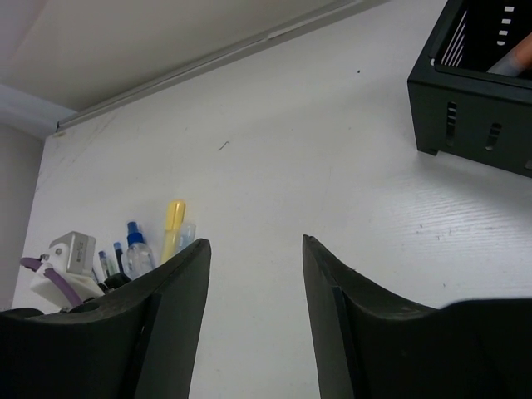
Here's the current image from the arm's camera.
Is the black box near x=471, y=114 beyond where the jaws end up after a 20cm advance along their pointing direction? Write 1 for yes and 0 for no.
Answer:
0
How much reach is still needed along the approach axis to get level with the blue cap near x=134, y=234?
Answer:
approx. 19.0cm
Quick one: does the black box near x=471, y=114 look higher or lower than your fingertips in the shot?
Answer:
higher
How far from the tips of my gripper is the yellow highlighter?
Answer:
approx. 33.8cm
